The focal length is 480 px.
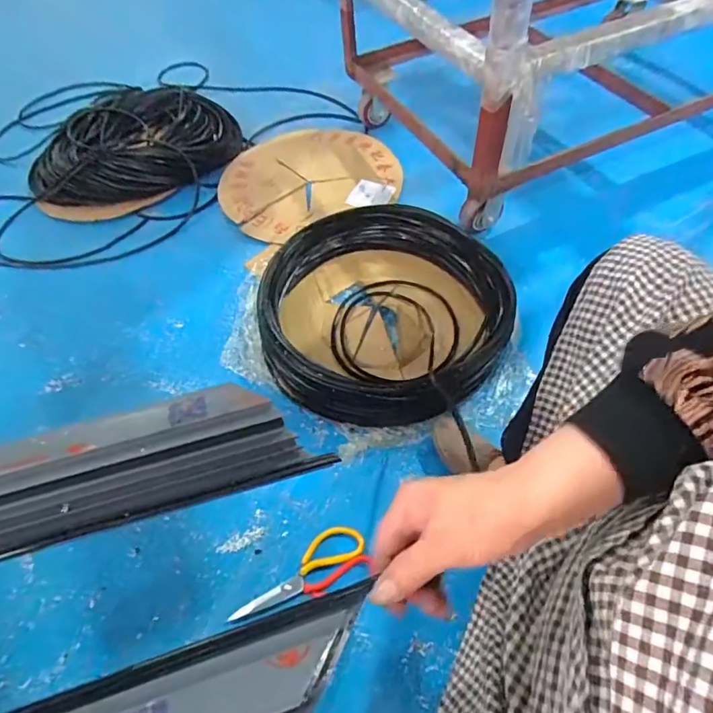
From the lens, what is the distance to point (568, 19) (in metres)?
1.518

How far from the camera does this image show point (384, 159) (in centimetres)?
127.2

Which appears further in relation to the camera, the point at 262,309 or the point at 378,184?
the point at 378,184

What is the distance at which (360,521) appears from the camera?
0.758m

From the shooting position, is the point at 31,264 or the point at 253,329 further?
the point at 31,264

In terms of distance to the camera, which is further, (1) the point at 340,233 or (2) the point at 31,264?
(2) the point at 31,264

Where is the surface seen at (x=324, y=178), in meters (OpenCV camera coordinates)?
(-0.083, -0.462, 1.245)

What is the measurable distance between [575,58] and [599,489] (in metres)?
0.787

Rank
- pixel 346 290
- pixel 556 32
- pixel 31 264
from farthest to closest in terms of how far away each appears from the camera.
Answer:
pixel 556 32 > pixel 31 264 > pixel 346 290

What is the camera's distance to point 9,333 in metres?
1.006

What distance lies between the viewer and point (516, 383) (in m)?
0.892

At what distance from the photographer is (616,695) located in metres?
0.205

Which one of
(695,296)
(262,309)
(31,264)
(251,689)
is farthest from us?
(31,264)

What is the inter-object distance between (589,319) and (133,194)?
115.6 centimetres

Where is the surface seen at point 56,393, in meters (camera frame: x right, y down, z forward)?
(-0.595, 0.074, 0.954)

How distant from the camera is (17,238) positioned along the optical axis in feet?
3.967

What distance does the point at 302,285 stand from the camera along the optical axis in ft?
3.416

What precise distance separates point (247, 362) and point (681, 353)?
77.1cm

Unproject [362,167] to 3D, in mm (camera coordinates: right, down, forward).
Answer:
(17, -497, 1260)

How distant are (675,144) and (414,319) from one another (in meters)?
0.883

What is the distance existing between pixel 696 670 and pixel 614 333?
1.090 feet

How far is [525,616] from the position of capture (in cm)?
37.4

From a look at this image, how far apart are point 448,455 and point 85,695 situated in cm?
57.3
